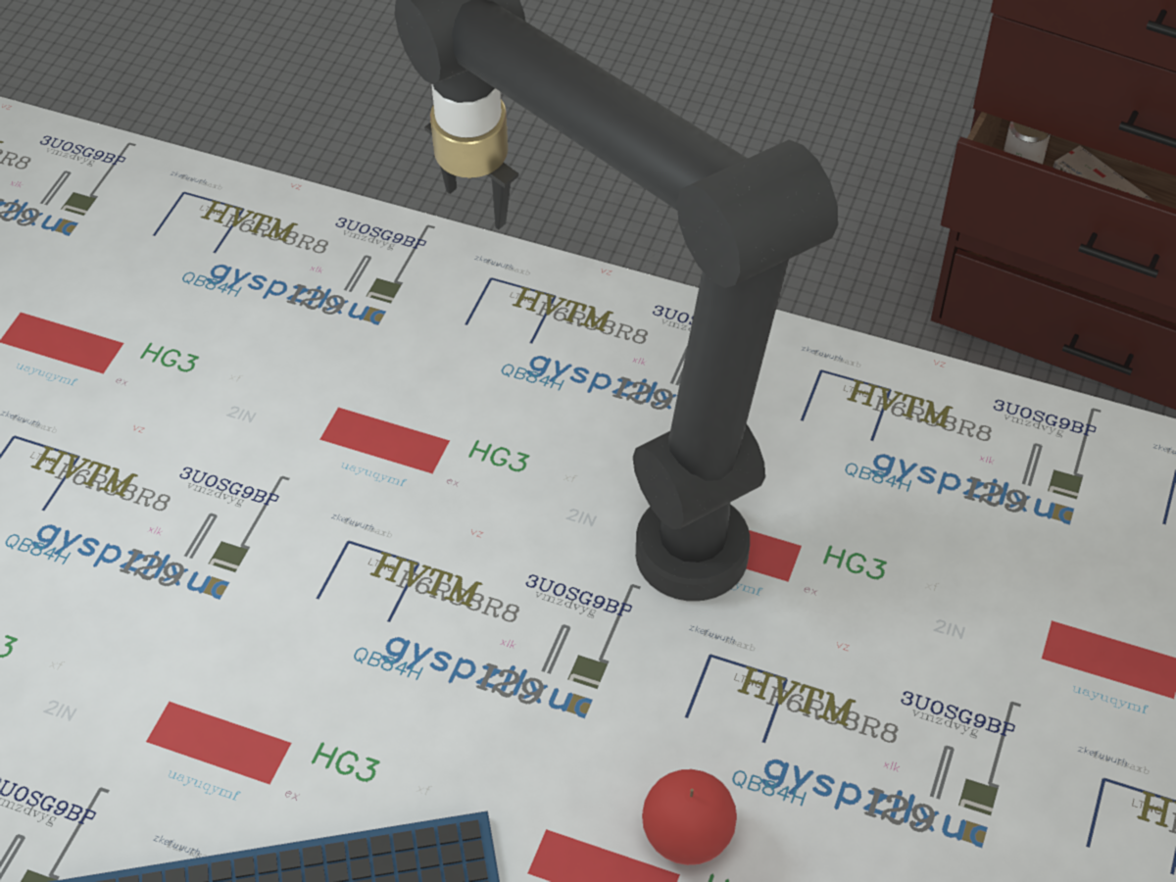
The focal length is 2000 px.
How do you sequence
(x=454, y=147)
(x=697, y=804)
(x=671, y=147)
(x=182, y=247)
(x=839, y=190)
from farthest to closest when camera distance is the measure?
(x=839, y=190) → (x=182, y=247) → (x=454, y=147) → (x=697, y=804) → (x=671, y=147)

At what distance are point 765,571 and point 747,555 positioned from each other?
36 mm

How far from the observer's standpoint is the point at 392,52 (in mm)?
3416

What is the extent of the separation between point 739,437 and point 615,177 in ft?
5.242

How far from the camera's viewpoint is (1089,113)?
249.2cm

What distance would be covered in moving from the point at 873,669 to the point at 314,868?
1.730 feet

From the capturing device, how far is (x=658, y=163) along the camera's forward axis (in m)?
1.507

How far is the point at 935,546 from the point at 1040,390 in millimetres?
229

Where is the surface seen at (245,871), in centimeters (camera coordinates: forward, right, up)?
(166.3, -28.4, -35.8)

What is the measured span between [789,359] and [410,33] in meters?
0.532

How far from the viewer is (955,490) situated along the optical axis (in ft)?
6.334

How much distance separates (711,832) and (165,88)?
2.107 m

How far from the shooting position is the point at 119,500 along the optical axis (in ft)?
6.293

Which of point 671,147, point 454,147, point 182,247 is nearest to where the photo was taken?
point 671,147

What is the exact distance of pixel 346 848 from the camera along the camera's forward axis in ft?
5.510

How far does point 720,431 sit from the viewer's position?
166.5cm

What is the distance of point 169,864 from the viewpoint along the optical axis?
1669 mm

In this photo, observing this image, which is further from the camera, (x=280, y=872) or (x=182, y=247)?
(x=182, y=247)

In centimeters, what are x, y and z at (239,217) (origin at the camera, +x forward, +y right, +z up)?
(215.1, -37.4, 24.1)

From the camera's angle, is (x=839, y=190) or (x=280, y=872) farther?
(x=839, y=190)

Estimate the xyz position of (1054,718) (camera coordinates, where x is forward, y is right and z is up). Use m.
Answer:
(1.776, 0.414, -0.246)

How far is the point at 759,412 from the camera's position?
1.989 meters

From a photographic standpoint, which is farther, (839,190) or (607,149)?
(839,190)
